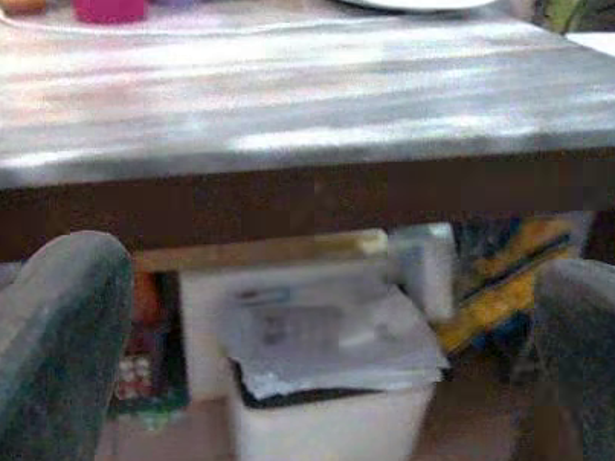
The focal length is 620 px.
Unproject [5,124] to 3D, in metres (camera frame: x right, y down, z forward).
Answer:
(-0.208, -0.073, 0.423)

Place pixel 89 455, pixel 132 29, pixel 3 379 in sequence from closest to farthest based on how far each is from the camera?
pixel 3 379 < pixel 89 455 < pixel 132 29

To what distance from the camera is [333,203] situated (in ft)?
1.508

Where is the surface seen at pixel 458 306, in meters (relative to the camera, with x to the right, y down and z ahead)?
(0.255, 0.128, 1.058)

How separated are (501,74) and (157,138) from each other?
0.347 metres

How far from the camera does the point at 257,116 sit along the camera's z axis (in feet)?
1.494

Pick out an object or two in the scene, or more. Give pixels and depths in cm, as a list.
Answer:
- white bin (328,390): 88.4 cm

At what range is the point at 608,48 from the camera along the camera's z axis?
0.758m

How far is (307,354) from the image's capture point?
0.900 metres

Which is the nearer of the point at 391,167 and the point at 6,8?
the point at 391,167

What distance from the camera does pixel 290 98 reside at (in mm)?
493

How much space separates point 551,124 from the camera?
1.560ft

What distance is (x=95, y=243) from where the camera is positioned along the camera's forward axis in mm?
92

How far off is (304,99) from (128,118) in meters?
0.138

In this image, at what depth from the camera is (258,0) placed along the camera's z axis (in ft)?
2.784

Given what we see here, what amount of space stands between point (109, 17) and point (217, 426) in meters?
0.717

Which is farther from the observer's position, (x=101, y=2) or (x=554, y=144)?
(x=101, y=2)

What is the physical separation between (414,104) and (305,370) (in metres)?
0.489
